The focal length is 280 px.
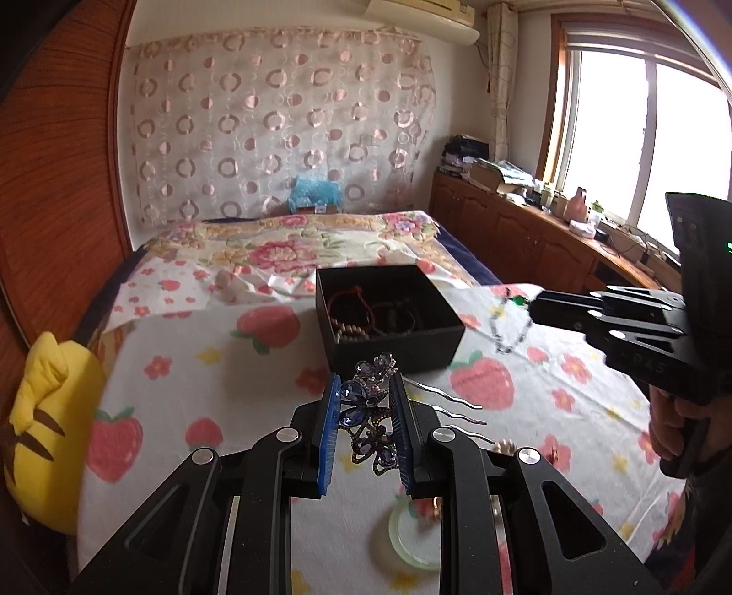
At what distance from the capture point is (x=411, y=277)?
1.143 feet

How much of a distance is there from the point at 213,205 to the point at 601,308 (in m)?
2.16

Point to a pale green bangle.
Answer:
(411, 536)

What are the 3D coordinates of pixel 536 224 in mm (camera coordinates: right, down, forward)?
(938, -478, 1283)

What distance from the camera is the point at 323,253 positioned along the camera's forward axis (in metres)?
1.10

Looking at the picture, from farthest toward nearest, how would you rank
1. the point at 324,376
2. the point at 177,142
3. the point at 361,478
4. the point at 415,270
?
the point at 177,142 > the point at 415,270 > the point at 324,376 > the point at 361,478

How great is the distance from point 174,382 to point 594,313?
0.35 metres

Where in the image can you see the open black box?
(393,348)

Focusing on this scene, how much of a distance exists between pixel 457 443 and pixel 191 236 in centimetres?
133.6

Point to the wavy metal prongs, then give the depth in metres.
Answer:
(460, 416), 0.240 metres

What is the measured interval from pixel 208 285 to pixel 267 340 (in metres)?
0.68

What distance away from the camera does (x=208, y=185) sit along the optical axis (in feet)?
5.32

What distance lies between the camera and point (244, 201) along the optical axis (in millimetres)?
1796

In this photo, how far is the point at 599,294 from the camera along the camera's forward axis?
0.15 meters

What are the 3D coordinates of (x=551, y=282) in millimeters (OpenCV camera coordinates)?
(981, -152, 1253)

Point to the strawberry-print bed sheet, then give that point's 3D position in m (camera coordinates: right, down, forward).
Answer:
[183, 366], at (-0.191, 0.058, 0.246)

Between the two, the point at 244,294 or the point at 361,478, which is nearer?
the point at 361,478

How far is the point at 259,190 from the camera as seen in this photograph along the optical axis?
5.858 ft

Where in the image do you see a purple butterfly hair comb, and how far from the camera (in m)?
[369,403], 0.124 m

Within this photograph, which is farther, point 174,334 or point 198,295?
point 198,295

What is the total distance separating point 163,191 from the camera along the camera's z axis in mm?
1502

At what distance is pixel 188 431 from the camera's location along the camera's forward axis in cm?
19.2
